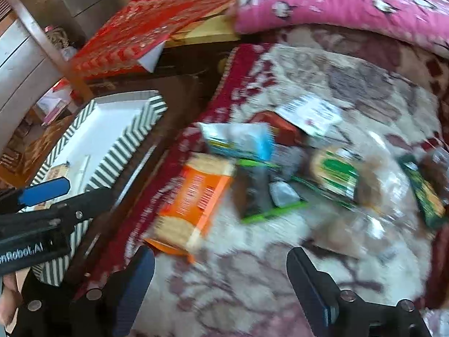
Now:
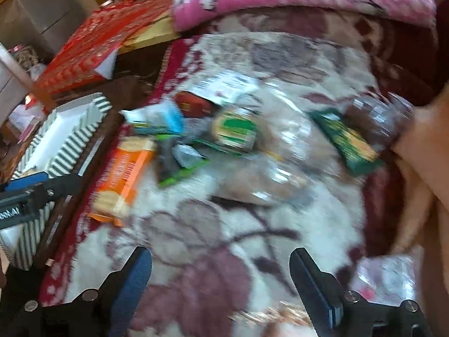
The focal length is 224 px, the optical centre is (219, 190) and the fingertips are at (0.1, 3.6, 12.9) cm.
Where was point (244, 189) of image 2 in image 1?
[344, 242]
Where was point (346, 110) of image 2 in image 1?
[422, 159]
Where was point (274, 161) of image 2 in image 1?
[376, 216]
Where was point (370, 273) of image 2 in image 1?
[429, 323]
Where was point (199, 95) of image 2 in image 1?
[288, 120]
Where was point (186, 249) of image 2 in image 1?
[273, 296]
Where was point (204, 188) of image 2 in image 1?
[295, 230]
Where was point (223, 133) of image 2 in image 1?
[324, 175]
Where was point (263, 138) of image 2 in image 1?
[368, 190]
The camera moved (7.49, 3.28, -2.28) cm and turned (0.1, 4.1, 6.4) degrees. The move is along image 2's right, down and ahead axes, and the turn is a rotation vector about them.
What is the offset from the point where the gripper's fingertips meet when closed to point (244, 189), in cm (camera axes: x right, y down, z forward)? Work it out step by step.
Same point in image 1: (344, 242)
Lens distortion: too large to triangulate
Depth ≈ 18.7 cm
Right of the camera = (x − centre x) × depth ÷ focal length = (244 − 219) × 18.7 ÷ 224 = 2.1 cm
Down from the camera = (y − centre y) × depth ÷ focal length = (189 − 190) × 18.7 ÷ 224 = -0.1 cm
Offset = (right, down, depth) − fingertips = (2.1, -0.1, 18.7) − (0.1, 3.6, 12.9) = (2.0, -3.7, 5.8) cm
If I closed now, would that point be between the fingertips? no
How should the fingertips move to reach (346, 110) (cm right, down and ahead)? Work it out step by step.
Same point in image 1: (422, 159)
Lens distortion: too large to triangulate
Depth ≈ 22.1 cm
Right of the camera ≈ 15.0 cm
Down from the camera ≈ -9.4 cm
Offset = (right, down, depth) − fingertips = (15.0, -9.4, 22.1) − (0.1, 3.6, 12.9) = (14.9, -13.0, 9.2) cm
If I closed now, would that point be between the fingertips? no
